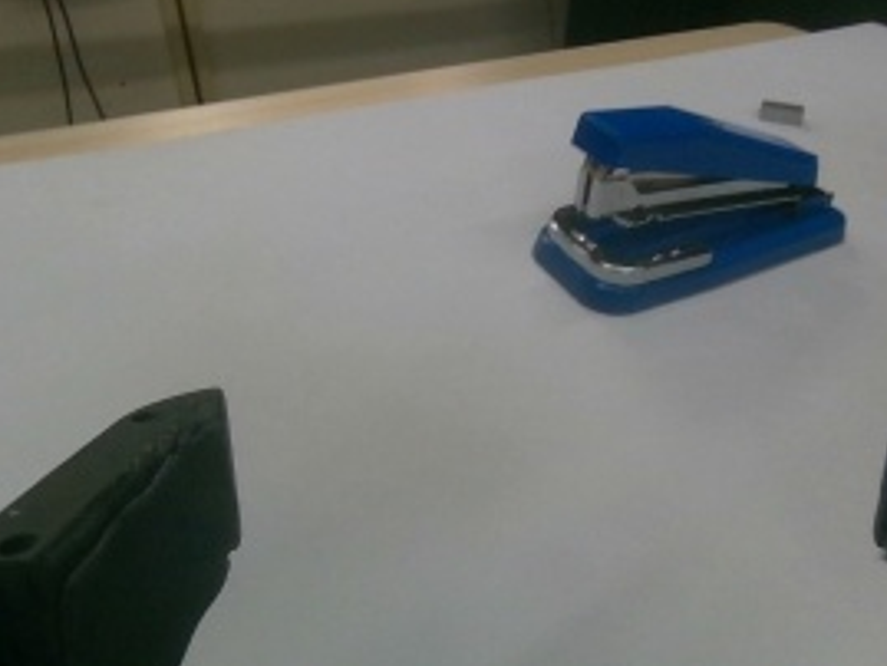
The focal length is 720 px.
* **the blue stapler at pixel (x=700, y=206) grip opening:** 6.9 centimeters
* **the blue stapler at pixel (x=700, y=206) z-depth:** 27.3 centimeters
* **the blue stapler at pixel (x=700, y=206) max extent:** 10.7 centimeters
